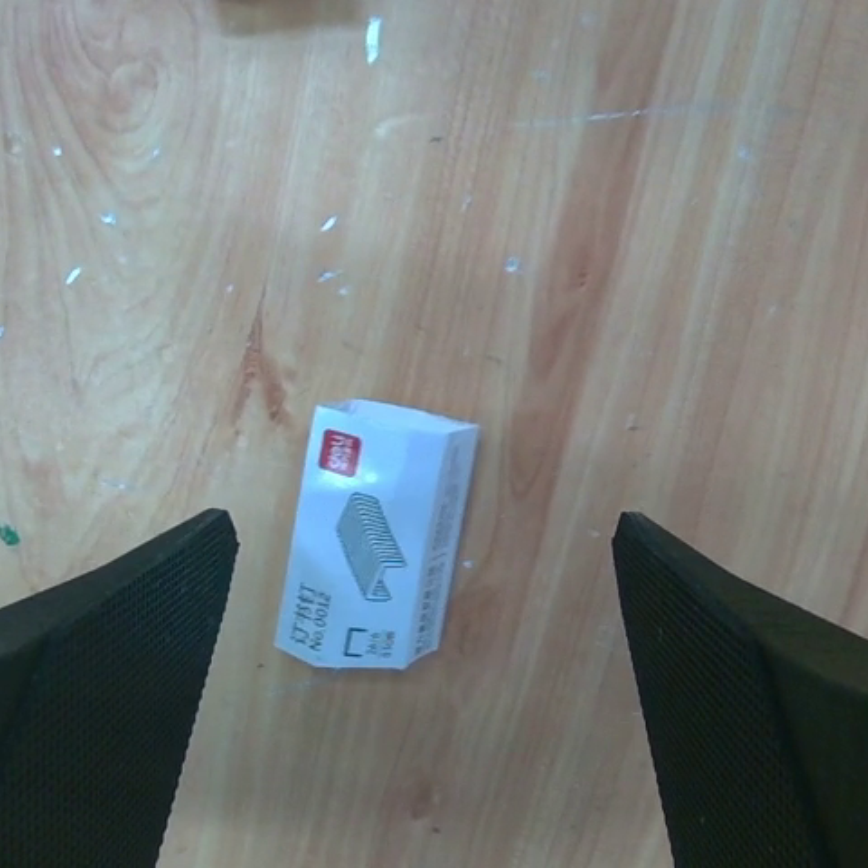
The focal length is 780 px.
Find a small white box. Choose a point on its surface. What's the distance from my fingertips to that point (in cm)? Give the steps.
Where the fingertips would meet: pixel (421, 532), depth ~ 14.9 cm
Small white box: pixel (387, 452), depth ~ 15.5 cm
Ahead = object depth - fingertip depth = 15.5 - 14.9 = 0.6 cm
Right of the fingertips ~ -0.7 cm
Down from the fingertips ~ -1.5 cm
Straight-line distance = sqrt(ahead**2 + right**2 + down**2) = sqrt(0.6**2 + (-0.7)**2 + (-1.5)**2) = 1.8 cm
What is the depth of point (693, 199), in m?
0.172
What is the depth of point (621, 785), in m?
0.198
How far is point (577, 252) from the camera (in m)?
0.172
